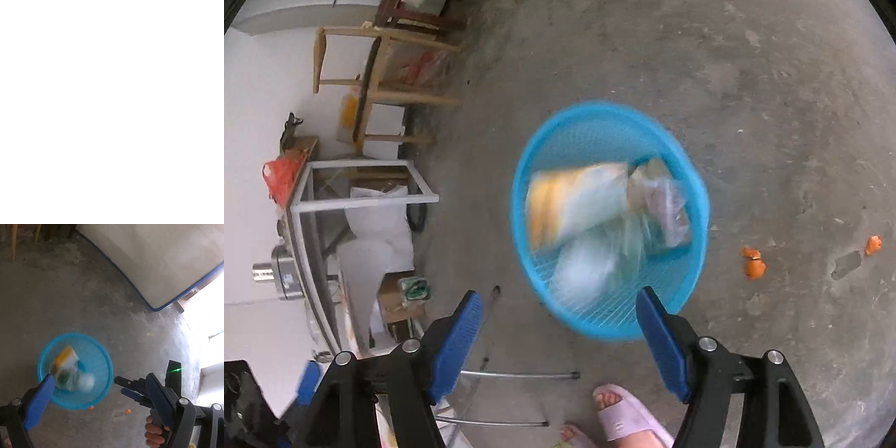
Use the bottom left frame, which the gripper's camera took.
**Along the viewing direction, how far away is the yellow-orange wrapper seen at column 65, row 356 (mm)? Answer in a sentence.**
The depth of the yellow-orange wrapper seen at column 65, row 356 is 408 millimeters.

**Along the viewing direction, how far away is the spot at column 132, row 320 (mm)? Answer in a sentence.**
The depth of the spot at column 132, row 320 is 958 millimeters.

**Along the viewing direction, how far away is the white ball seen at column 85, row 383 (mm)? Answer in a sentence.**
The depth of the white ball seen at column 85, row 383 is 436 millimeters.

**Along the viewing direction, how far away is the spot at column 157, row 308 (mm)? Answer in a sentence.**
The depth of the spot at column 157, row 308 is 1136 millimeters.

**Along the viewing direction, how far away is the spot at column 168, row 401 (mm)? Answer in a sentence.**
The depth of the spot at column 168, row 401 is 74 millimeters.

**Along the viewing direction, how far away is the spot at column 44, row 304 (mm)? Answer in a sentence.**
The depth of the spot at column 44, row 304 is 658 millimeters.

